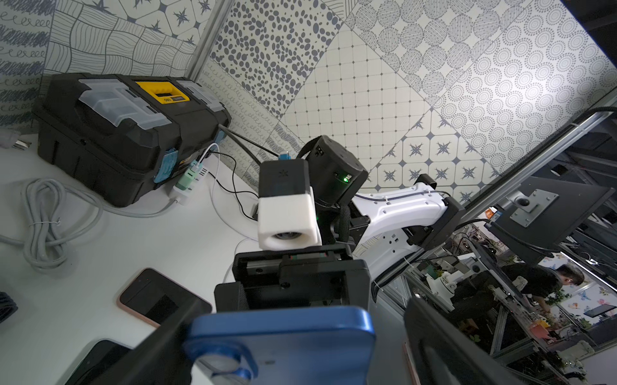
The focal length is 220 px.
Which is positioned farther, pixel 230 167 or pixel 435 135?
pixel 230 167

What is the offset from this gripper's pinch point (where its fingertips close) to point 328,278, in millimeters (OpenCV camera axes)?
(19, 17, 76)

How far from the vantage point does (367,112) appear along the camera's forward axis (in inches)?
28.07

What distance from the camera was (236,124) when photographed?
829mm

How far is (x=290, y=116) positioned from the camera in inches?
30.42

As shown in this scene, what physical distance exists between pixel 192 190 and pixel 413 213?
1.791 ft

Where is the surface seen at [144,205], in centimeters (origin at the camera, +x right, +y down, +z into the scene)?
(-37.6, 3.8, 50.8)

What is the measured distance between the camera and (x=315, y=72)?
2.331 ft

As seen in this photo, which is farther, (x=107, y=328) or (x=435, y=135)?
(x=435, y=135)

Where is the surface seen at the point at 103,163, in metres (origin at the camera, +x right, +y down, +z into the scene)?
(-0.378, -0.043, 0.407)

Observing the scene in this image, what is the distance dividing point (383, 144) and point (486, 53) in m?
0.347

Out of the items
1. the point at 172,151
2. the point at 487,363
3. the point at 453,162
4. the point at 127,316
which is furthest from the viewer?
the point at 453,162

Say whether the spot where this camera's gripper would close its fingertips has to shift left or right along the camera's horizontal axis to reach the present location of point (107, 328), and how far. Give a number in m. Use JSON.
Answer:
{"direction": "left", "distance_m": 0.300}

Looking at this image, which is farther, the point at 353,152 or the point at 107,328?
the point at 353,152

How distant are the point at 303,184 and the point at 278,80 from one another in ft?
2.345

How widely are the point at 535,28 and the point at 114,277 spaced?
109.7 cm

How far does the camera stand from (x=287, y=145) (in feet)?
2.646

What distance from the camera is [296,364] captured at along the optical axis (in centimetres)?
8.4

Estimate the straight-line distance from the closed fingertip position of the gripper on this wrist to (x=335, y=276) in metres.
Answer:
0.080

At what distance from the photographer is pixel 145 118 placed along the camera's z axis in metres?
0.428

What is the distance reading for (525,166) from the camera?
2.166 feet

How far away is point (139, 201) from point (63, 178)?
0.130 metres

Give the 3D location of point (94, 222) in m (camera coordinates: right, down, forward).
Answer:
(-0.383, 0.060, 0.394)

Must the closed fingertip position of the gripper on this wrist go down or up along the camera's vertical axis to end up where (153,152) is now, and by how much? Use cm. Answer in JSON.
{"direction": "up", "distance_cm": 11.4}

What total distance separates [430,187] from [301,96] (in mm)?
506

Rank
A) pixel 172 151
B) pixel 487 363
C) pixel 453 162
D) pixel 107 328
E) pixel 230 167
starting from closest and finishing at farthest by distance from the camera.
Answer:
pixel 487 363
pixel 107 328
pixel 172 151
pixel 453 162
pixel 230 167

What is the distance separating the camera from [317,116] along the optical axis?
751 mm
